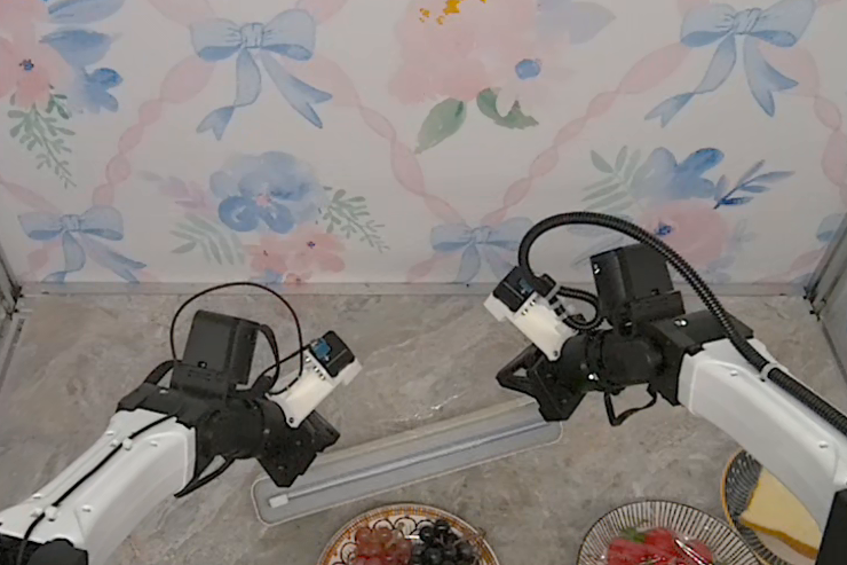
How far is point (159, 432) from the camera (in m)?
0.637
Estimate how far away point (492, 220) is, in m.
1.185
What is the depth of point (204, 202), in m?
1.160
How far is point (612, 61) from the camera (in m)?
1.003
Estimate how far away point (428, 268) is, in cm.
125.2
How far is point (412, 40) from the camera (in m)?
0.984
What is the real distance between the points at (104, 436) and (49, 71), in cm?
58.6
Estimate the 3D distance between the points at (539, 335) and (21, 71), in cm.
68.1
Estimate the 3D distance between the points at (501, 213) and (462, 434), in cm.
36.6
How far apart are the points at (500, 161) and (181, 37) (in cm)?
42.1
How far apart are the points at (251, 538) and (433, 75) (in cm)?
58.7
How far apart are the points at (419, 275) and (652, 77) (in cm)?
41.3
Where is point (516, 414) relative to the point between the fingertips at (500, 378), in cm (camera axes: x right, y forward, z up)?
2.4, 3.7, -4.0
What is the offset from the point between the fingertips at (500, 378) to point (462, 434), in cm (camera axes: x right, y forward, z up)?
-3.8, 3.0, -6.3
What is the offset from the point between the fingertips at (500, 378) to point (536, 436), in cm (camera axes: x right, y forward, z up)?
4.8, 4.8, -6.6
